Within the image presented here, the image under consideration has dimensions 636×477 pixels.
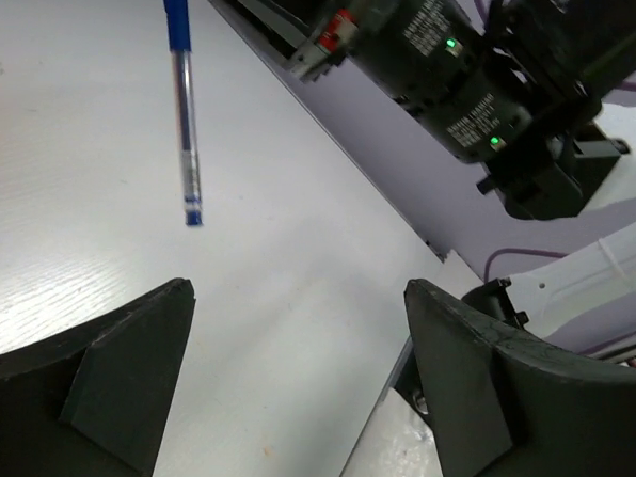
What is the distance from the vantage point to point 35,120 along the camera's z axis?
1.294 ft

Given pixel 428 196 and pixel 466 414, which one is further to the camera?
pixel 428 196

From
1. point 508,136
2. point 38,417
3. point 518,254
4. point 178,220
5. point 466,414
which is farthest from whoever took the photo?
point 518,254

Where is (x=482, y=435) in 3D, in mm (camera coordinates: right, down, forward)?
(34, 40, 84)

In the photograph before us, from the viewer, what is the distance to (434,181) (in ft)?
2.528

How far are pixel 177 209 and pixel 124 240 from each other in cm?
7.5

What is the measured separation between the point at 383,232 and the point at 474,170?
0.203 metres

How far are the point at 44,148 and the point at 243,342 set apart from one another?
0.258 meters

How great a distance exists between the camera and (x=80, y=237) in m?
0.355

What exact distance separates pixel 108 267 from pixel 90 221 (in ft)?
0.160

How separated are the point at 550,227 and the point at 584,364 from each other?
0.732 metres

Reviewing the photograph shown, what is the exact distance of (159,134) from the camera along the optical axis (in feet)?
1.604

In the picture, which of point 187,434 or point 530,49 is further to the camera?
point 187,434

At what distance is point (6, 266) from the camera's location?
1.002 feet

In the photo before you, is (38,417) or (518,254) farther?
(518,254)

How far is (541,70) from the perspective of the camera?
0.712ft

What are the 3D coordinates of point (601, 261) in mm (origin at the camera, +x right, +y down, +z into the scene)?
(282, 23, 414)

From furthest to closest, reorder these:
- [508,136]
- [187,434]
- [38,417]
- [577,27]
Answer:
[187,434], [508,136], [577,27], [38,417]

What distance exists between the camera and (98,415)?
8.7cm

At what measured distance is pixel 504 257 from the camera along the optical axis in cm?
76.4

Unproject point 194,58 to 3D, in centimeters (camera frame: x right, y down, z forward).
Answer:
(-18.8, -27.5, 63.3)

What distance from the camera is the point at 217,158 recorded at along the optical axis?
53.1cm

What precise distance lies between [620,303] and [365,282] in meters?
0.465
